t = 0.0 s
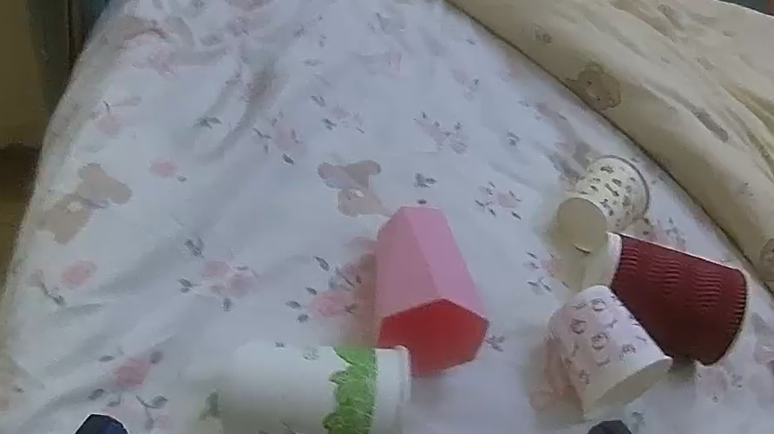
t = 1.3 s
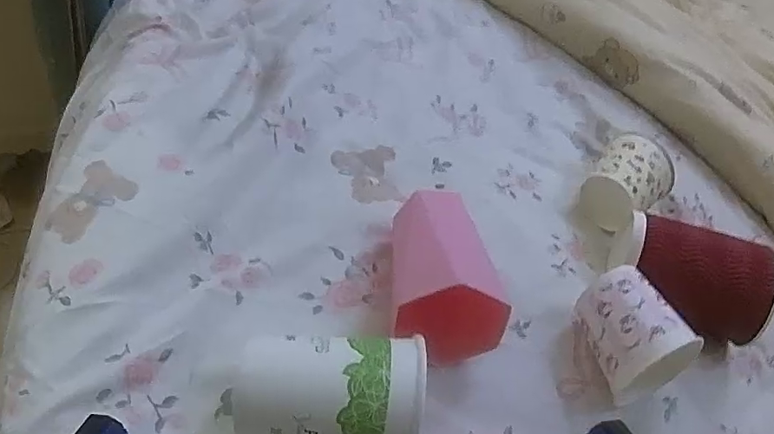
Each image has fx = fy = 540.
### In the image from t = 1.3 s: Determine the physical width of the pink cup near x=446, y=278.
0.059 meters

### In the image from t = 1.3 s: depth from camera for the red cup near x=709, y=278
0.321 meters

